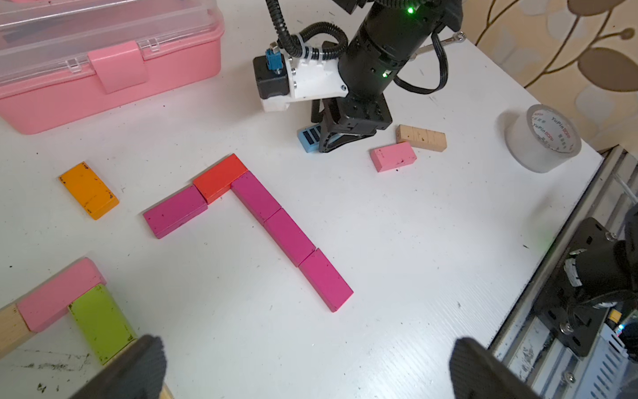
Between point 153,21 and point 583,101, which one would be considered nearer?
point 153,21

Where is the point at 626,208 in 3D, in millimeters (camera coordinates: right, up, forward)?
(490, -11, 492)

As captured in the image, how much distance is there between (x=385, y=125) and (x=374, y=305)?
0.190 meters

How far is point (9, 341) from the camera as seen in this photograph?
24.4cm

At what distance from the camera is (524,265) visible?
40.7cm

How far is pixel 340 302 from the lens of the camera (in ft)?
1.048

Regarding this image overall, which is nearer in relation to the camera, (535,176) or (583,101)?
(535,176)

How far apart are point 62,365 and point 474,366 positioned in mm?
327

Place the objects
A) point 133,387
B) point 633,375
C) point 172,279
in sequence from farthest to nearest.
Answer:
1. point 633,375
2. point 172,279
3. point 133,387

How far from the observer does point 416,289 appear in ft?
1.174

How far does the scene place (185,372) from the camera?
0.275m

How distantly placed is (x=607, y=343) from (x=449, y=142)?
11.79 inches

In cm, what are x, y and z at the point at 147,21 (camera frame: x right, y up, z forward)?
(-18.4, 17.9, 30.2)

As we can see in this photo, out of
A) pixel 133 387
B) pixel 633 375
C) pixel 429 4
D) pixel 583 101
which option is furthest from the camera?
pixel 583 101

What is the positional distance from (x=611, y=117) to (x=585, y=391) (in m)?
0.455

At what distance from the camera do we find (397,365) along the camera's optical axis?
32.1 centimetres

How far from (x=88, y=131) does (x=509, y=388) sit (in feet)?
1.423

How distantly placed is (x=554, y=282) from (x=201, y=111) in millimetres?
505

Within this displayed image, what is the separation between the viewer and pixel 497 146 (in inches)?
19.14

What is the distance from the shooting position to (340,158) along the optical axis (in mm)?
407

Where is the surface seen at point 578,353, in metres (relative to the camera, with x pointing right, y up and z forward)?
(0.300, -0.166, 0.364)

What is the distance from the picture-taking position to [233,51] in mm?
441
